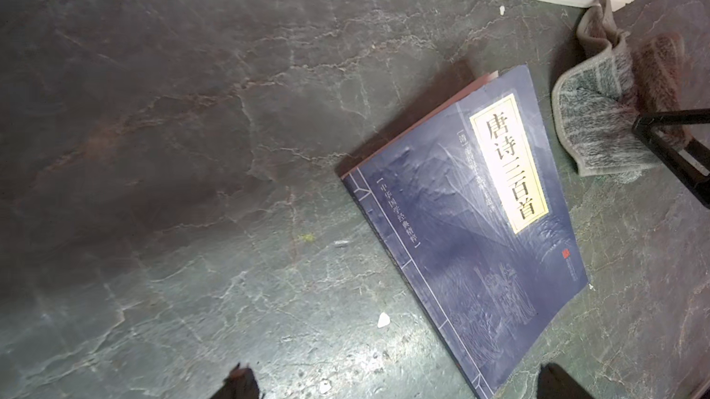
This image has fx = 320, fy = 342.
**Would pushing the book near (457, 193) toward the gripper mean moving it rightward in the camera's view?
Options: yes | no**
no

**After a horizontal flip of this frame, like a selfie preview, where would the grey cloth near (623, 83) appear: right or left?
Options: right | left**
left

